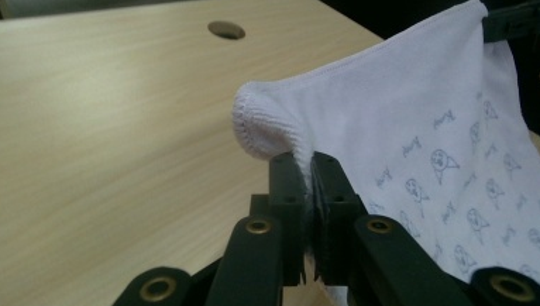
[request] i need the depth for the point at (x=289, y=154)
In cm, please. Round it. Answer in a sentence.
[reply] That's 11 cm.
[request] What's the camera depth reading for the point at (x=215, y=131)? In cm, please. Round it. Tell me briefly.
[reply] Around 27 cm.
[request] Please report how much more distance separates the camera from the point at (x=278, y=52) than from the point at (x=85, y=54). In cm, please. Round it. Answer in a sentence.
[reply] The point at (x=278, y=52) sits 10 cm further back.
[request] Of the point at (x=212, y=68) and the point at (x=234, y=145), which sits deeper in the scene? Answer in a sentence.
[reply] The point at (x=212, y=68) is farther.
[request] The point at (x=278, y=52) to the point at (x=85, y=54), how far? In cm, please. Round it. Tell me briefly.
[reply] Looks like 22 cm.
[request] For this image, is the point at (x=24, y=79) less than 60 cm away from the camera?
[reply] Yes
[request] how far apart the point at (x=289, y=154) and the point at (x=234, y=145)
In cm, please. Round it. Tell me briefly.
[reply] Somewhere around 17 cm.
